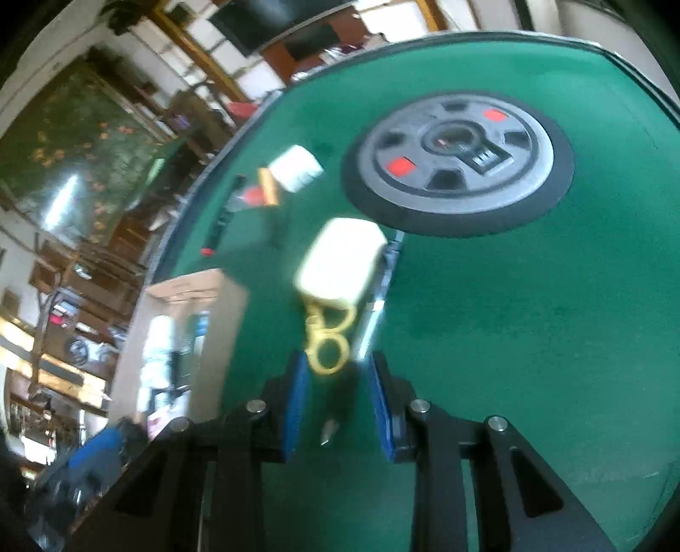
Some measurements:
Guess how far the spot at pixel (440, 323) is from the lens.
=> roughly 5.6 inches
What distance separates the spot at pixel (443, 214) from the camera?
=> roughly 6.8 inches
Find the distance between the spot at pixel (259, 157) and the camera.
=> roughly 15.0 inches
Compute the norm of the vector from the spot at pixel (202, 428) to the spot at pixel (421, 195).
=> roughly 7.9 inches
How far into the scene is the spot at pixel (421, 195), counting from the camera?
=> roughly 7.5 inches
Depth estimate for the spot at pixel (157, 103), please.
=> roughly 79.5 inches
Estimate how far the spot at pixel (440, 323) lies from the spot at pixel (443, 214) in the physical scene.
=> roughly 3.2 inches
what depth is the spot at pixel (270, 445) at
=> roughly 2.4 inches
